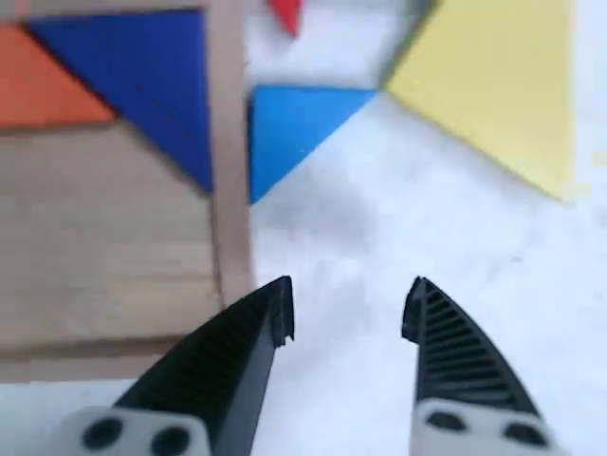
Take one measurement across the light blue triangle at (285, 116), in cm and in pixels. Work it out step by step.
True size ≈ 2.3 cm
Edges: (259, 86), (314, 148)
Size in pixels = √((314 − 259)² + (148 − 86)²) = 83 px
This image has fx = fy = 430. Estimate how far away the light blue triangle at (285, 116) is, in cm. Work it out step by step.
Distance = focal length × true size ÷ size in pixels = 430 × 2.3 ÷ 83 = 11.9 cm
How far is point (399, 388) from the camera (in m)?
0.163
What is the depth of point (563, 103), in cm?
12.2
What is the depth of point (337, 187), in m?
0.135
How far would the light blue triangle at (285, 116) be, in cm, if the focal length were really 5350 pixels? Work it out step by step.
Distance = focal length × true size ÷ size in pixels = 5350 × 2.3 ÷ 83 = 148.3 cm
